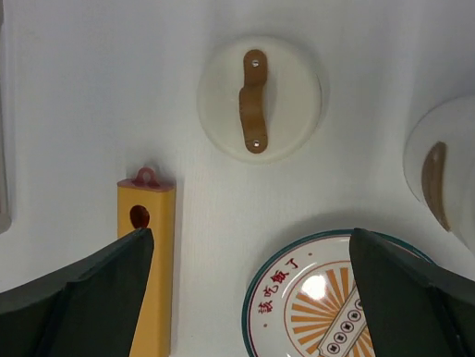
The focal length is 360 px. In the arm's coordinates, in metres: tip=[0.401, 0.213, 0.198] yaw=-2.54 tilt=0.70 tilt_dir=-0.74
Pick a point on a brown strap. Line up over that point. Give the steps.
Brown strap: at (432, 177)
Going straight down, the gripper lands at: (289, 170)
Offset right in the picture ≈ 0.099 m
Offset up in the picture ≈ 0.010 m
Picture right, in the arm's axes = (cos(yaw), sin(yaw)) = (cos(-2.54), sin(-2.54)) = (-0.824, -0.566)
Picture up, in the arm's axes = (-sin(yaw), cos(yaw)) = (0.566, -0.824)
Move = offset right · picture right + offset up · picture up = 0.099 · (-0.824, -0.566) + 0.010 · (0.566, -0.824) = (-0.076, -0.064) m
Target = tip + move = (0.401, 0.213) + (-0.076, -0.064) = (0.325, 0.149) m
Length of the move = √((-0.076)² + (-0.064)²) = 0.099 m
Lined up before the move (within 0.02 m)? 0.099 ≥ 0.02, so no
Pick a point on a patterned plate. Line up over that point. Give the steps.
Patterned plate: at (304, 327)
Going straight down, the gripper lands at: (289, 170)
Offset right in the picture ≈ 0.017 m
Offset up in the picture ≈ -0.157 m
Picture right, in the arm's axes = (cos(yaw), sin(yaw)) = (cos(-2.54), sin(-2.54)) = (-0.824, -0.566)
Picture up, in the arm's axes = (-sin(yaw), cos(yaw)) = (0.566, -0.824)
Move = offset right · picture right + offset up · picture up = 0.017 · (-0.824, -0.566) + (-0.157) · (0.566, -0.824) = (-0.103, 0.120) m
Target = tip + move = (0.401, 0.213) + (-0.103, 0.120) = (0.298, 0.333) m
Length of the move = √((-0.103)² + 0.120²) = 0.158 m
Lined up before the move (within 0.02 m)? 0.158 ≥ 0.02, so no
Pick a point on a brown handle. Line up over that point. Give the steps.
Brown handle: at (255, 59)
Going straight down, the gripper lands at: (289, 170)
Offset right in the picture ≈ -0.026 m
Offset up in the picture ≈ 0.093 m
Picture right, in the arm's axes = (cos(yaw), sin(yaw)) = (cos(-2.54), sin(-2.54)) = (-0.824, -0.566)
Picture up, in the arm's axes = (-sin(yaw), cos(yaw)) = (0.566, -0.824)
Move = offset right · picture right + offset up · picture up = -0.026 · (-0.824, -0.566) + 0.093 · (0.566, -0.824) = (0.074, -0.062) m
Target = tip + move = (0.401, 0.213) + (0.074, -0.062) = (0.475, 0.151) m
Length of the move = √(0.074² + (-0.062)²) = 0.097 m
Lined up before the move (within 0.02 m)? 0.097 ≥ 0.02, so no
